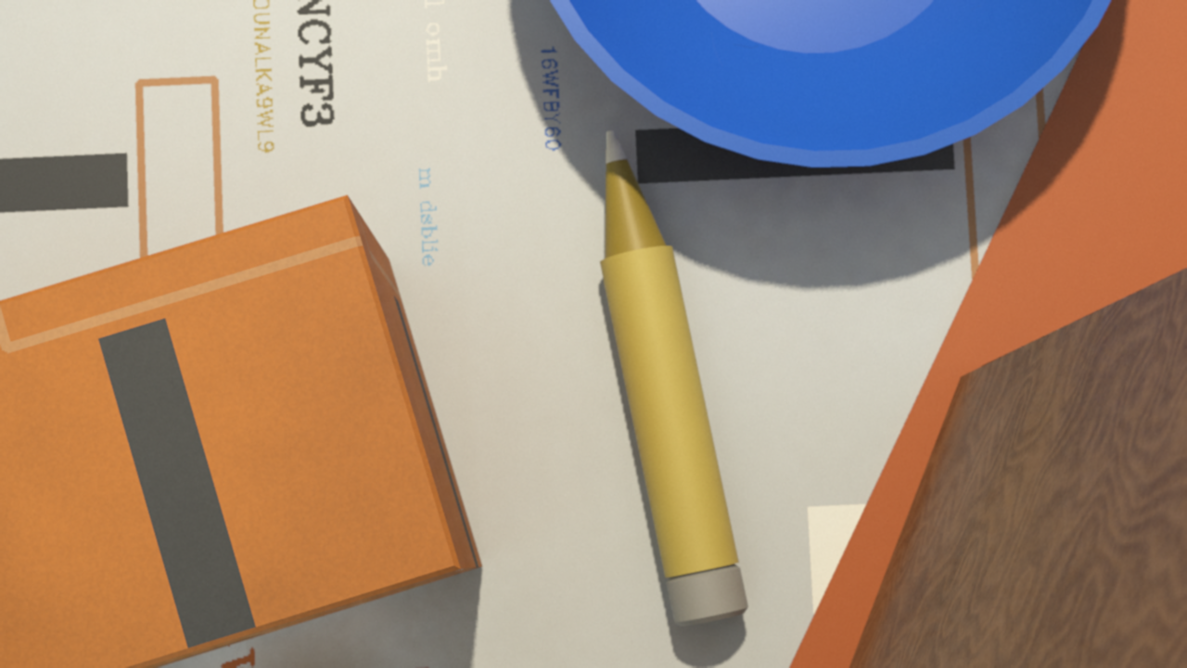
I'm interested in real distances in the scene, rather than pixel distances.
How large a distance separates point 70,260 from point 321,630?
88 mm

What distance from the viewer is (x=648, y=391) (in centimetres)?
43.2

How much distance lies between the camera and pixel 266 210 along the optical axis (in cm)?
44.9

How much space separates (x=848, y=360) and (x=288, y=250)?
0.129m

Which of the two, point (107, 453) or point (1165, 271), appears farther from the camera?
point (1165, 271)

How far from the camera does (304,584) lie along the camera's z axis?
36.0cm

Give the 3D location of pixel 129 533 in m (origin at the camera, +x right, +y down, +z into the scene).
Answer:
(-0.074, 0.032, 0.361)

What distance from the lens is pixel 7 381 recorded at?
0.363 meters

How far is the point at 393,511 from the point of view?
36.1cm

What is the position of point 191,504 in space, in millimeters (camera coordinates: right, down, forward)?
(-64, 27, 361)

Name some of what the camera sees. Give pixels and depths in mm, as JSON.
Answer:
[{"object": "marker", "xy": [668, 405], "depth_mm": 431}]

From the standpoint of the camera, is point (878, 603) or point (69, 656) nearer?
point (69, 656)

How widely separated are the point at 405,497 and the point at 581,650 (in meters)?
0.091

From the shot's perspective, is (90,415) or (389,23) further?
(389,23)

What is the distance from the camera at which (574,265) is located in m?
0.448

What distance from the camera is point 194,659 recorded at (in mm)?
440

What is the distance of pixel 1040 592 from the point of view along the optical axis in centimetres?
28.9

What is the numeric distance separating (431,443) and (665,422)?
57 mm
